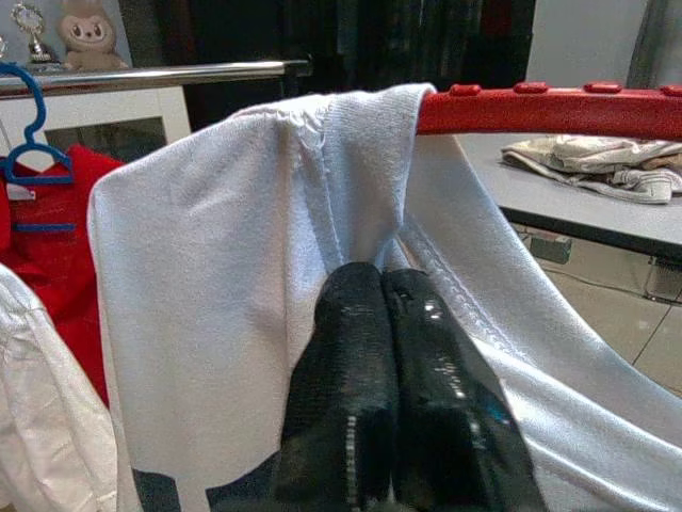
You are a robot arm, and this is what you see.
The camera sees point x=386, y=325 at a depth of 7.0 centimeters.
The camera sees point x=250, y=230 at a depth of 10.4 centimeters.
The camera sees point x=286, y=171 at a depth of 9.7 centimeters.
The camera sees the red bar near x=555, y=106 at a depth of 8.9 centimeters.
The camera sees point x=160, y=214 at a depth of 11.4 centimeters.
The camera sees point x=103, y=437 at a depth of 40.8 centimeters.
